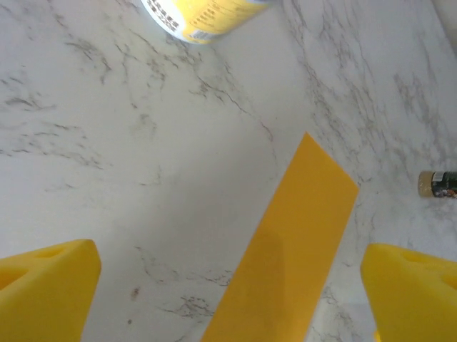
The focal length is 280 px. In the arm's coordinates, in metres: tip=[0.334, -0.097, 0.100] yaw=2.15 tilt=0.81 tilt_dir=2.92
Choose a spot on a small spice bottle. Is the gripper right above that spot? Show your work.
Small spice bottle: pixel (440, 183)
Where the gripper would land: (141, 219)
Error right in the picture ≈ 0.383 m
Error up in the picture ≈ 0.018 m
Picture right, in the arm's axes = (cos(yaw), sin(yaw)) = (cos(2.15), sin(2.15)) = (-0.547, 0.837)
Picture up, in the arm's axes = (-sin(yaw), cos(yaw)) = (-0.837, -0.547)
Move = error right * picture right + error up * picture up = 0.383 * (-0.547, 0.837) + 0.018 * (-0.837, -0.547) = (-0.225, 0.311) m
Goal = tip + move = (0.334, -0.097) + (-0.225, 0.311) = (0.109, 0.214) m
Distance to move = sqrt((-0.225)^2 + 0.311^2) = 0.384 m
Lined up (within 0.02 m)? 0.384 >= 0.02, so no
